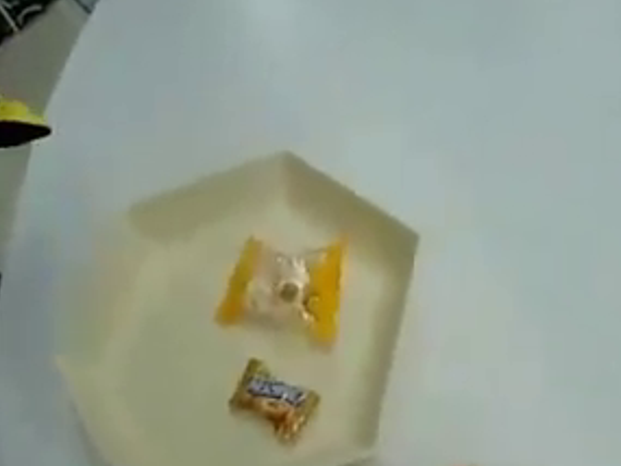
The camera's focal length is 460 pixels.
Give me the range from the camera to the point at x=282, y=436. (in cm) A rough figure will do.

21 cm

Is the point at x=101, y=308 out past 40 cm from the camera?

No

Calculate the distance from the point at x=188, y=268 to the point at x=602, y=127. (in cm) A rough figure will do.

33 cm

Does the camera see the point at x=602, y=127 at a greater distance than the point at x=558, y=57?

No

